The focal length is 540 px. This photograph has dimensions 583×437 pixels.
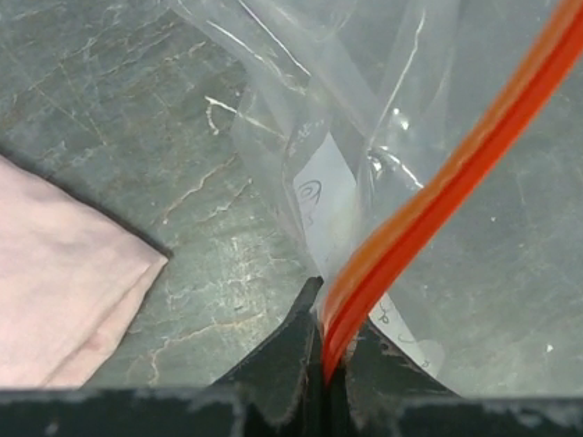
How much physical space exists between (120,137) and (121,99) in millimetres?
25

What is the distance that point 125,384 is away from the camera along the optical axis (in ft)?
1.248

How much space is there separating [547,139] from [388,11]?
13.5 centimetres

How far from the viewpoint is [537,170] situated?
34.7 centimetres

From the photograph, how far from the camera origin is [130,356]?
379 millimetres

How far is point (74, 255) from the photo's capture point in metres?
0.354

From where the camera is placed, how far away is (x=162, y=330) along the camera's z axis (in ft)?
1.233

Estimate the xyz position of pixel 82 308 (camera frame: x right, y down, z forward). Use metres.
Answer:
(-0.130, 0.056, 0.352)

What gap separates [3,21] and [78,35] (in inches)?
2.01

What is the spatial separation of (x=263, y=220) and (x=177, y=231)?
0.058 m

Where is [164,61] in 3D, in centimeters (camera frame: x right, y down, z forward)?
(-8.3, -10.3, 36.4)

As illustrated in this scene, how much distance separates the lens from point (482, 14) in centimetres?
34.6

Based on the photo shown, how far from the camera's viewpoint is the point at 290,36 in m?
0.353

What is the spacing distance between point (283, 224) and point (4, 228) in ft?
0.571

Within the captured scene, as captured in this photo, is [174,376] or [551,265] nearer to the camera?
[551,265]

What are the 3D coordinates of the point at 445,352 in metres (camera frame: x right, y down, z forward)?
(0.104, 0.091, 0.360)

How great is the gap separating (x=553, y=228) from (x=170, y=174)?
258 millimetres

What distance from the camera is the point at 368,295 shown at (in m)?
0.113

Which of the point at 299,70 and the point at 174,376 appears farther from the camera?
the point at 174,376

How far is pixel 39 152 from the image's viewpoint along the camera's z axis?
0.376 meters
